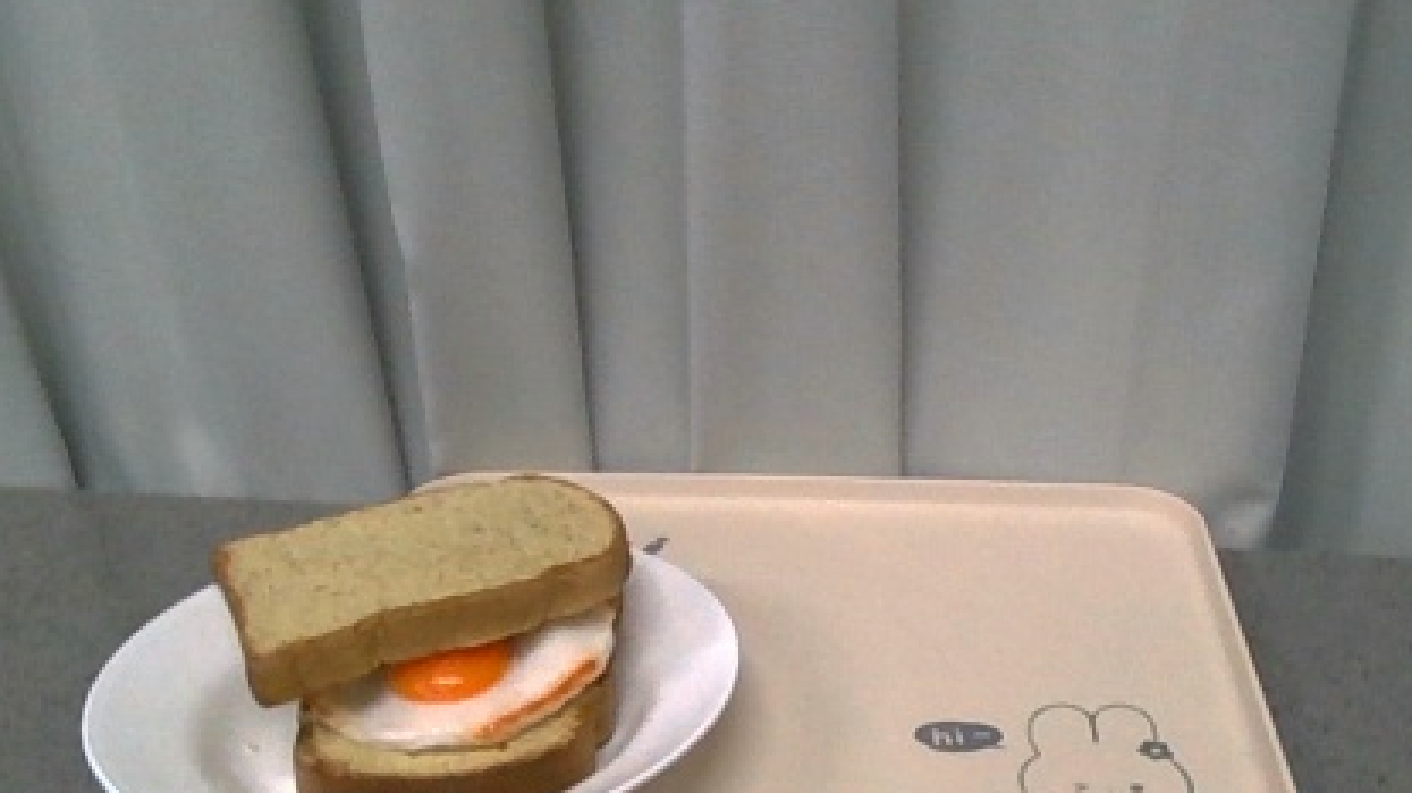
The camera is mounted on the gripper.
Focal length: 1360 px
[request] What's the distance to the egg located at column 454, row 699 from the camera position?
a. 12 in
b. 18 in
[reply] b
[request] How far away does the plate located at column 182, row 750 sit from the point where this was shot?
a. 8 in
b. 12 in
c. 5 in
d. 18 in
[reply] d
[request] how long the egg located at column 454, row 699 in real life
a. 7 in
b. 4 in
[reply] b
